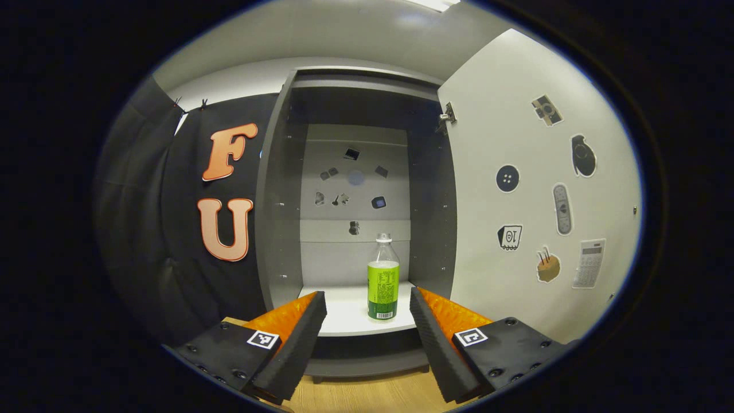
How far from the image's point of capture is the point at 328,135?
2.005 ft

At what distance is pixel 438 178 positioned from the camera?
0.443 meters

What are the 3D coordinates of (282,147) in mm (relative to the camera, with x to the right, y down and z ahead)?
(-175, -144, 336)

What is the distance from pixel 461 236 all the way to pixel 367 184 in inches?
14.35

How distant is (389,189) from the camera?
617 mm

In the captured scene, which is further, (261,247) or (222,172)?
(222,172)

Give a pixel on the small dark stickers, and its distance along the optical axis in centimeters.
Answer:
[352,155], 61.5 centimeters

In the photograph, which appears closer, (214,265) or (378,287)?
(378,287)

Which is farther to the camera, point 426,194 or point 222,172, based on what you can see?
point 222,172

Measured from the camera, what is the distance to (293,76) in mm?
294

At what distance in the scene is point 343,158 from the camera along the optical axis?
609 mm

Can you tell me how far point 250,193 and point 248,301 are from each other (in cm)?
57.0

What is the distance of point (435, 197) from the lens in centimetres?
45.9

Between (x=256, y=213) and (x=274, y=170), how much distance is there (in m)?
0.102

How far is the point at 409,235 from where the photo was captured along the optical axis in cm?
59.5

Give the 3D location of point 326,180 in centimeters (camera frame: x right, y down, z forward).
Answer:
(-13.1, -10.1, 58.7)

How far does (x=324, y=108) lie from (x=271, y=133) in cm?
29.8

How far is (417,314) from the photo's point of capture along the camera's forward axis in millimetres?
112
